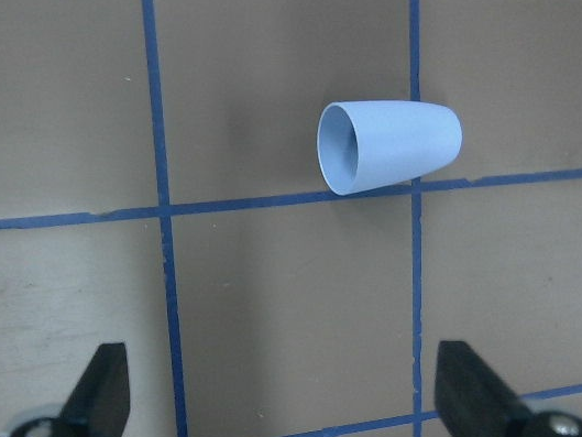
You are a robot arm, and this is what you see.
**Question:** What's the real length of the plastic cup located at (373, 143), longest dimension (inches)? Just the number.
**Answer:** 4.7

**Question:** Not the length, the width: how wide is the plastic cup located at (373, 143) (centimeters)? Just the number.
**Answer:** 6.9

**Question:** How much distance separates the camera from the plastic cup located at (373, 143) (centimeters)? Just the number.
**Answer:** 40.6

